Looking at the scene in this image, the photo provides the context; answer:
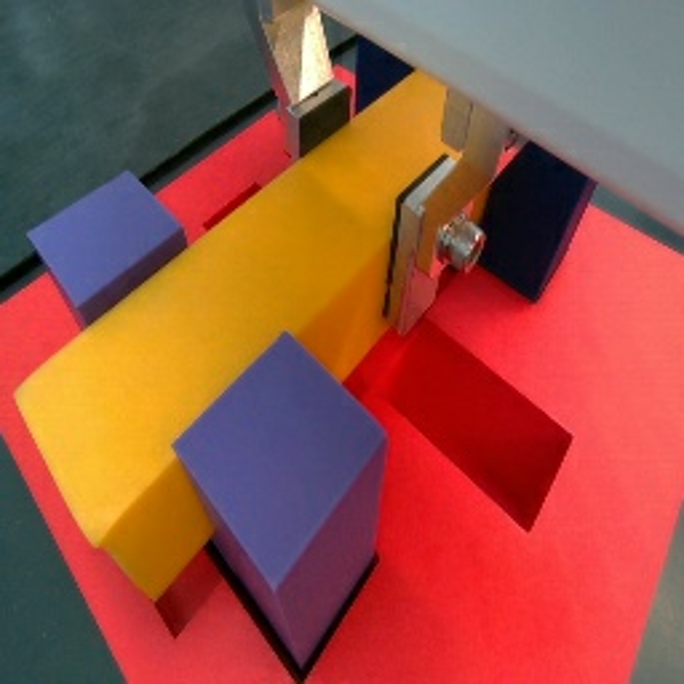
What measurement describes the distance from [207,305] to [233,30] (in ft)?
0.983

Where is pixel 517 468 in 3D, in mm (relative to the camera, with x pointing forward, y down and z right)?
(168, 38, 74)

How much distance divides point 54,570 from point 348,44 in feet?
1.303

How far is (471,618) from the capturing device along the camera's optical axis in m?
0.116

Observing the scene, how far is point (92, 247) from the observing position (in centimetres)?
10.9

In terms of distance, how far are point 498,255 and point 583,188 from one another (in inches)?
1.56

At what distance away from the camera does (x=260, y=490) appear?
0.246 ft

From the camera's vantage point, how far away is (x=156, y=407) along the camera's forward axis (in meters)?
0.086

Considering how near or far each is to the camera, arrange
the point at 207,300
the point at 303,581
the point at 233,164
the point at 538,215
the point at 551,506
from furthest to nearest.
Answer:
the point at 233,164, the point at 538,215, the point at 551,506, the point at 207,300, the point at 303,581

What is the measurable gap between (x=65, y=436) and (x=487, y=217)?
0.503 ft

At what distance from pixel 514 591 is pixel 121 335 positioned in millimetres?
117

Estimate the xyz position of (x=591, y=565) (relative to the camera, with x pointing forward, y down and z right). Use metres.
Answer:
(0.123, 0.049, 0.076)

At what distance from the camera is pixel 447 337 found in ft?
0.541

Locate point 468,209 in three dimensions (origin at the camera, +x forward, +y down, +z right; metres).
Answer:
(0.144, -0.035, 0.046)

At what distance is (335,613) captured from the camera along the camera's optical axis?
0.382 feet

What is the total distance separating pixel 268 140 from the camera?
230 mm

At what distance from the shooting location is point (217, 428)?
81mm

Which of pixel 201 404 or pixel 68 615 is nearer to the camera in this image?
pixel 201 404

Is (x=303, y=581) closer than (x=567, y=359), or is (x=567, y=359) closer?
(x=303, y=581)

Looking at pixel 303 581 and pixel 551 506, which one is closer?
pixel 303 581

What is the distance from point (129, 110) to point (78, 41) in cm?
4.1

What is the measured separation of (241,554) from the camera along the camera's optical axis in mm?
79

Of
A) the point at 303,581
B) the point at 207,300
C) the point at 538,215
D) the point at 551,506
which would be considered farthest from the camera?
the point at 538,215
